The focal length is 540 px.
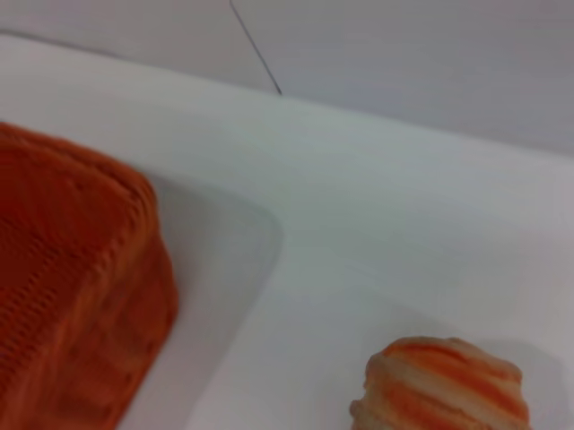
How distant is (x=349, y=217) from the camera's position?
456mm

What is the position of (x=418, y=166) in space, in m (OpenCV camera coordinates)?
(0.107, -0.043, 0.464)

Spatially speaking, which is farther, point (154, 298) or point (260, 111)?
point (260, 111)

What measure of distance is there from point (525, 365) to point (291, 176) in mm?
242

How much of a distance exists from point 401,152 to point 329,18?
130 millimetres

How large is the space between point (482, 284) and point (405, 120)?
6.46 inches

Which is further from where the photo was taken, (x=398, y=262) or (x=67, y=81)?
(x=67, y=81)

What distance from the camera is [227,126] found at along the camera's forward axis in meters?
0.538

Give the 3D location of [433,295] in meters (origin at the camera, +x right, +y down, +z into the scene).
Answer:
(0.105, 0.059, 0.406)

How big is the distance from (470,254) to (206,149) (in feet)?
0.871

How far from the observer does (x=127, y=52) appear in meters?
0.596

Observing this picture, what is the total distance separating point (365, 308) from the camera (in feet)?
1.357

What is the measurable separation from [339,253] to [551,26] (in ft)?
0.714

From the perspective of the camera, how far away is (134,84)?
1.988ft

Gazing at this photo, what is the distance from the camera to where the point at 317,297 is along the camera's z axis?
427 mm

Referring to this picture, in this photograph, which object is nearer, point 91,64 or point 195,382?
point 195,382

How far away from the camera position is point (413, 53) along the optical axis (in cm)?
41.1

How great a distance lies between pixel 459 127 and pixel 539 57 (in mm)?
103

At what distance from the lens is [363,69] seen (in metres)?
0.452

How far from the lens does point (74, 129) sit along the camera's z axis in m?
0.594

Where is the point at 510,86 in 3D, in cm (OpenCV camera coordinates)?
(15.8, -9.4, 39.8)
